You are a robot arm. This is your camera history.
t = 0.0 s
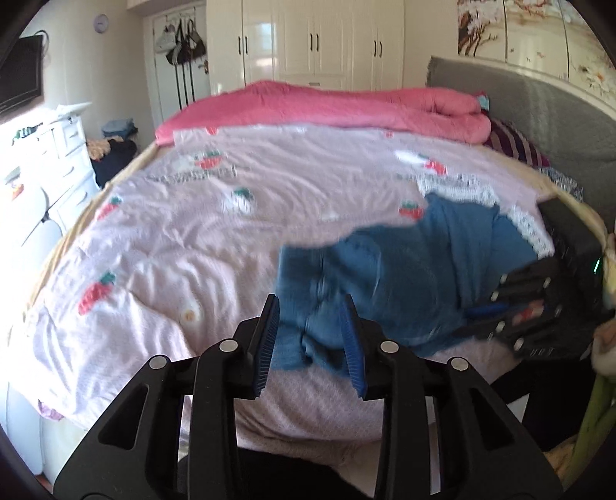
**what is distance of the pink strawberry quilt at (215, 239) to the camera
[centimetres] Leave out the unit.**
31.3

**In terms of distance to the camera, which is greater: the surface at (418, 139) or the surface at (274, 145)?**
surface at (418, 139)

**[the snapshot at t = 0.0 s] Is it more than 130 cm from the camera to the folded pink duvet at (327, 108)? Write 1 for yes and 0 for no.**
0

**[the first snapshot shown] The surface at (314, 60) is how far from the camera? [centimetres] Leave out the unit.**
212.0

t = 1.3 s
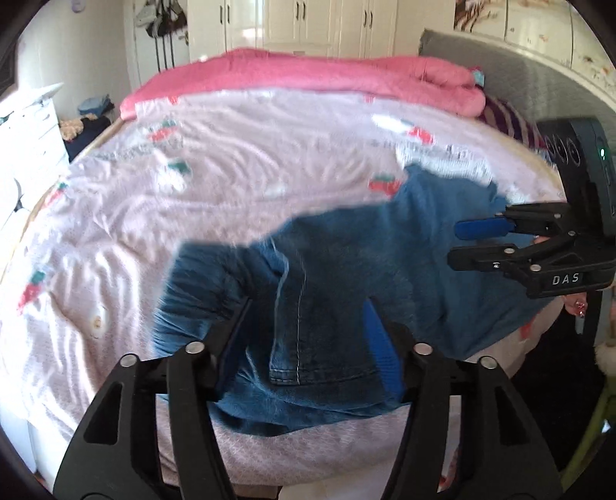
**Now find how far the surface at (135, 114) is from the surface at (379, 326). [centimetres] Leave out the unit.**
93.7

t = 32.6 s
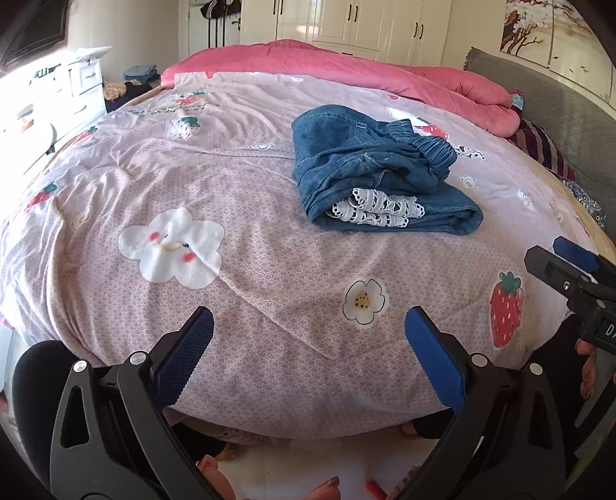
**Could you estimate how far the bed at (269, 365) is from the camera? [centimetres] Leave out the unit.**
13.2

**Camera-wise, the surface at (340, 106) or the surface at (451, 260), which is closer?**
surface at (451, 260)

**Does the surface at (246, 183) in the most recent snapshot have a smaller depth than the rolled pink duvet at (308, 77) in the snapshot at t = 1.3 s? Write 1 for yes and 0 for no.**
1

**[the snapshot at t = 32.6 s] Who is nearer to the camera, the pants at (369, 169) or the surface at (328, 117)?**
pants at (369, 169)

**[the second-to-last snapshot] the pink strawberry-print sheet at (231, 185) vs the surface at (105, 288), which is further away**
pink strawberry-print sheet at (231, 185)

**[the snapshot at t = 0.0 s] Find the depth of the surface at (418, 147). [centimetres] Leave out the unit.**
64.8

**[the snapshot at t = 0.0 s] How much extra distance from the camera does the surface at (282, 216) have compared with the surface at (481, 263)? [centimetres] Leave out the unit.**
11.2

